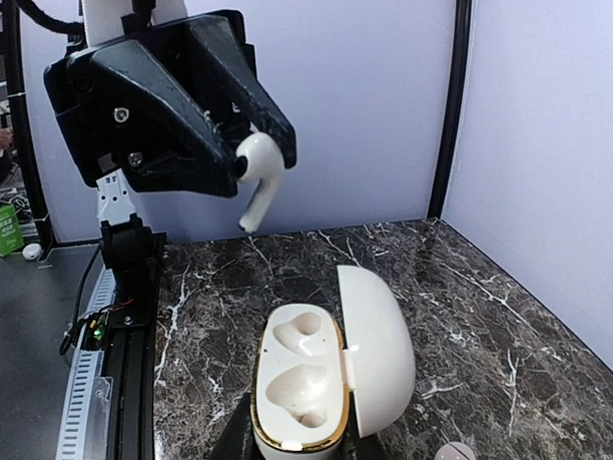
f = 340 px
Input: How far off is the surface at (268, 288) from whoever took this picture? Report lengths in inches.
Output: about 23.6 in
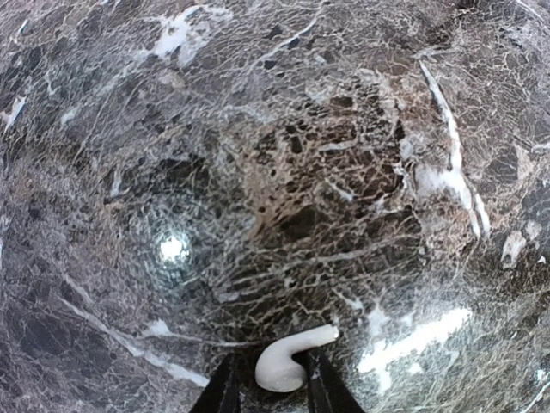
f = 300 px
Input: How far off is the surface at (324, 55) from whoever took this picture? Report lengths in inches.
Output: about 3.7 in
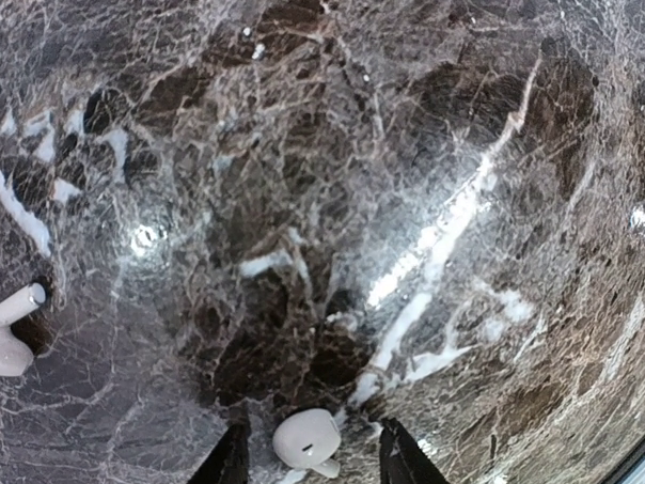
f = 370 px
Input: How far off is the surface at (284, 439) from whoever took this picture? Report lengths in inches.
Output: about 3.3 in
